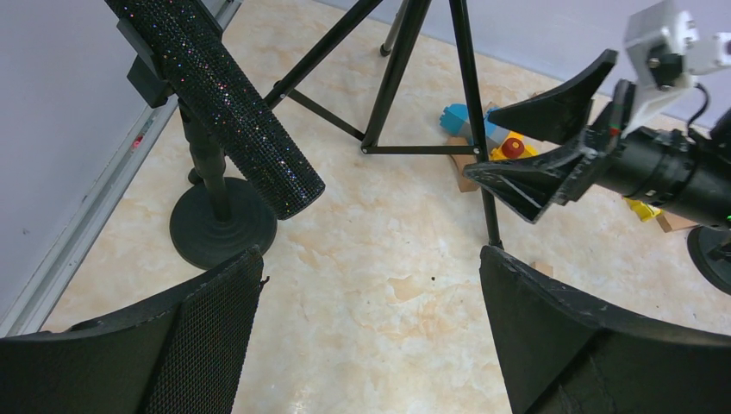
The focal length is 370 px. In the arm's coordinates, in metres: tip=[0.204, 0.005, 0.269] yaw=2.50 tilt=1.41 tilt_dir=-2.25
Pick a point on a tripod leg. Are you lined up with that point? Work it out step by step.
Tripod leg: at (478, 121)
Going straight down, the gripper lands at: (313, 358)
Error right in the picture ≈ 0.124 m
Error up in the picture ≈ 0.186 m
Picture right, in the arm's axes = (cos(yaw), sin(yaw)) = (cos(2.50), sin(2.50)) = (-0.801, 0.598)
Picture up, in the arm's axes = (-sin(yaw), cos(yaw)) = (-0.598, -0.801)
Move = error right × picture right + error up × picture up = 0.124 × (-0.801, 0.598) + 0.186 × (-0.598, -0.801) = (-0.211, -0.075) m
Target = tip + move = (0.204, 0.005) + (-0.211, -0.075) = (-0.007, -0.070) m
Distance to move = √((-0.211)² + (-0.075)²) = 0.224 m
Lined up (within 0.02 m)? 0.224 ≥ 0.02, so no
